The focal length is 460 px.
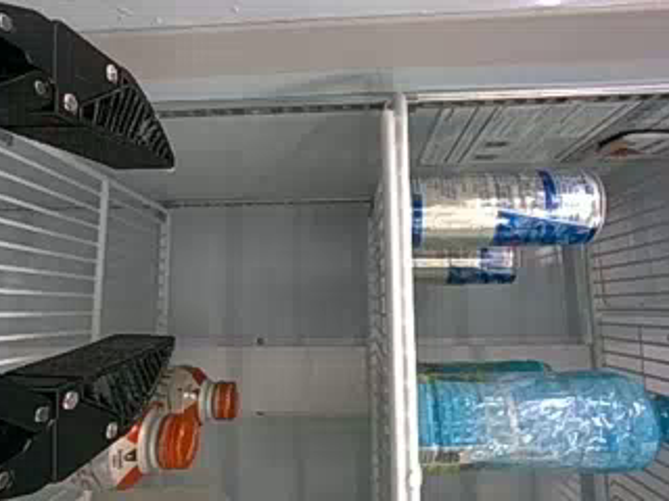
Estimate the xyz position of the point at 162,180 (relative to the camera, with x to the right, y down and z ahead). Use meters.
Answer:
(-0.190, -0.077, 0.493)

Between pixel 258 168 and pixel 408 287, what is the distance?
0.26 meters

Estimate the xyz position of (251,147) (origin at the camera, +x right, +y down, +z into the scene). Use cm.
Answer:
(-7.3, -9.2, 39.9)

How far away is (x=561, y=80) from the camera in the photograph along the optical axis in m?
0.29

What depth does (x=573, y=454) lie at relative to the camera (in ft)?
0.98

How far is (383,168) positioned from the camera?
0.27 m

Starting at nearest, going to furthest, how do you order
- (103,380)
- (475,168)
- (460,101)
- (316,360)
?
(103,380) → (460,101) → (475,168) → (316,360)

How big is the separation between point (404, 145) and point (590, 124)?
192mm

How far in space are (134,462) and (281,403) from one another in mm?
286

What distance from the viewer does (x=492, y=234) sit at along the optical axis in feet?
0.99

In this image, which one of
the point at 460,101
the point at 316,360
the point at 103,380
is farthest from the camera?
the point at 316,360

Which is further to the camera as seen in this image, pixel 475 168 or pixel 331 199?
pixel 331 199

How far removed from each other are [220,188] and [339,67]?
30.0 cm

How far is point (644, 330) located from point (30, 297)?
77.4 centimetres

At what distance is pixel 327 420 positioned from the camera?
58.3 centimetres

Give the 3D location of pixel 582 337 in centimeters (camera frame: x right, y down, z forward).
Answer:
(31.9, 11.2, 58.9)

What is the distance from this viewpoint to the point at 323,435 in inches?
22.86

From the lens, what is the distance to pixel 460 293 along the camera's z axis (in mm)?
608

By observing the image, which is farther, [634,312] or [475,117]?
[634,312]

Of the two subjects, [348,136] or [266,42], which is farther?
[348,136]

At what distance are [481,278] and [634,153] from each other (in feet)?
0.59

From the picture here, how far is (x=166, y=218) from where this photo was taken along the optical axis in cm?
60.8

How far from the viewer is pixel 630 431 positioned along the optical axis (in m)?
0.30
